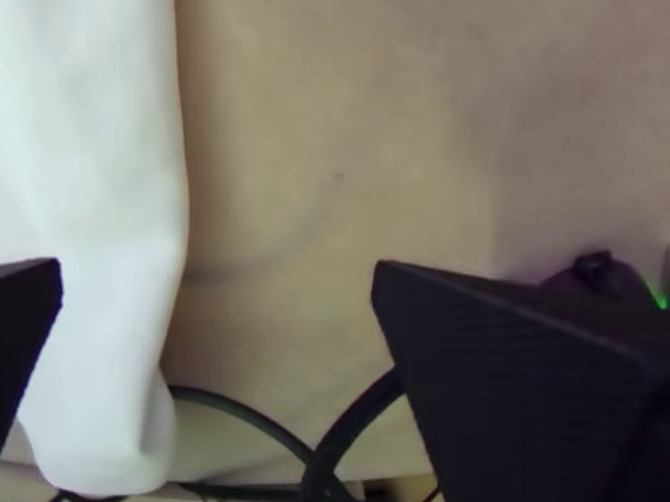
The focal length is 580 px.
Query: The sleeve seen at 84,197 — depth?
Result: About 0.151 m
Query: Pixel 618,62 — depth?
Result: About 0.141 m
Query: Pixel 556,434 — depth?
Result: About 0.066 m
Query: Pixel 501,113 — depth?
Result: About 0.151 m
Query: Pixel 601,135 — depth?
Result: About 0.154 m
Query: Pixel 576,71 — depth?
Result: About 0.143 m
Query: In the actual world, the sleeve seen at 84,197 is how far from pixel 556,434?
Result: About 0.134 m
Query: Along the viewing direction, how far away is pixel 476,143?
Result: About 0.156 m
